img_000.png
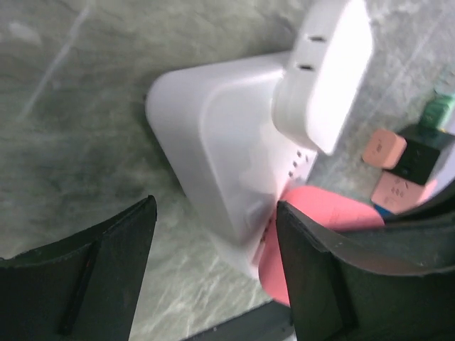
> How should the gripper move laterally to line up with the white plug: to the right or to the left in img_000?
right
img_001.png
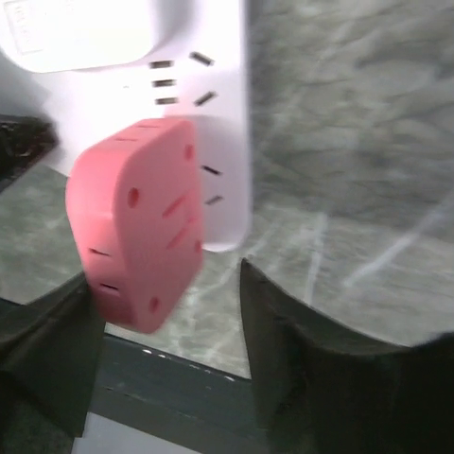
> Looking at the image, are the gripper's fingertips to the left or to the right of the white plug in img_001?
right
